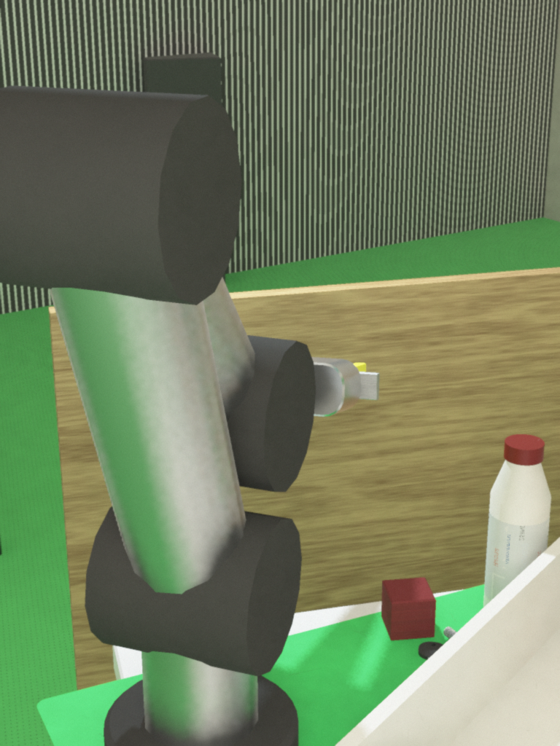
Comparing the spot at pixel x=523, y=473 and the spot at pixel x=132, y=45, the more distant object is the spot at pixel x=132, y=45.
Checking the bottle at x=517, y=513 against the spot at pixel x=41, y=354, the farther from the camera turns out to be the spot at pixel x=41, y=354.
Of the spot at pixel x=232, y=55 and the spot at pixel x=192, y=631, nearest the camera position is the spot at pixel x=192, y=631.
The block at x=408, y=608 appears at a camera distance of 0.9 meters.
